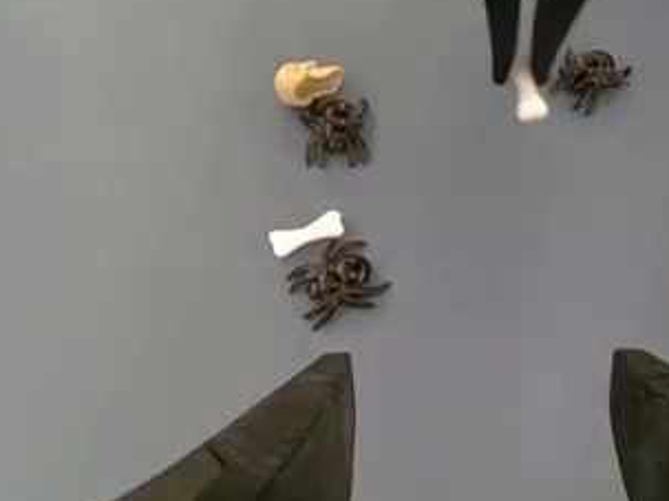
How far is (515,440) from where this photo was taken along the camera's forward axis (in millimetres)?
210

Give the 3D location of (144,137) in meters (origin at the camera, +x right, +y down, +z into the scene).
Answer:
(-0.070, -0.042, 0.278)

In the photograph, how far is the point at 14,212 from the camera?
272 millimetres

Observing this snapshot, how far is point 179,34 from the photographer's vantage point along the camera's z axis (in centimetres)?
29.8

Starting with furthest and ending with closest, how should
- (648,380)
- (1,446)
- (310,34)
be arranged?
1. (310,34)
2. (1,446)
3. (648,380)

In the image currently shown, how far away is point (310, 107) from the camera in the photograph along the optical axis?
27.2cm

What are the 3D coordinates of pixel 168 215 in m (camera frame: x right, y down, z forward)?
(-0.057, -0.012, 0.262)

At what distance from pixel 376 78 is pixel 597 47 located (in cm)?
8.5

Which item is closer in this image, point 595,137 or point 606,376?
point 606,376

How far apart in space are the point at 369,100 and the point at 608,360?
0.421 feet

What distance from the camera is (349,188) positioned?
25.6cm

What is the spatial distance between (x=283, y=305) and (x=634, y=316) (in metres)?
0.114

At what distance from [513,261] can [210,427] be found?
11.0 cm

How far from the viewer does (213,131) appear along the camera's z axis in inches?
10.83

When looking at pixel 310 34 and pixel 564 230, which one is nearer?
pixel 564 230

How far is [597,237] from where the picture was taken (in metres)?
0.234

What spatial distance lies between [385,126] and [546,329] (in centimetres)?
9.5

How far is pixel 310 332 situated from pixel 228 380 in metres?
0.030

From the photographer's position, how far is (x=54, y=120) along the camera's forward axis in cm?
28.8

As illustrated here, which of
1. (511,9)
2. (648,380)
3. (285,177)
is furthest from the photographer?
(285,177)

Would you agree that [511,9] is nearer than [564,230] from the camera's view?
Yes

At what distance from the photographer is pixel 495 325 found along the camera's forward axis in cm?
22.7

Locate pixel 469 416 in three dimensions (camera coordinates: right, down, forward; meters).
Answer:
(0.041, 0.051, 0.216)
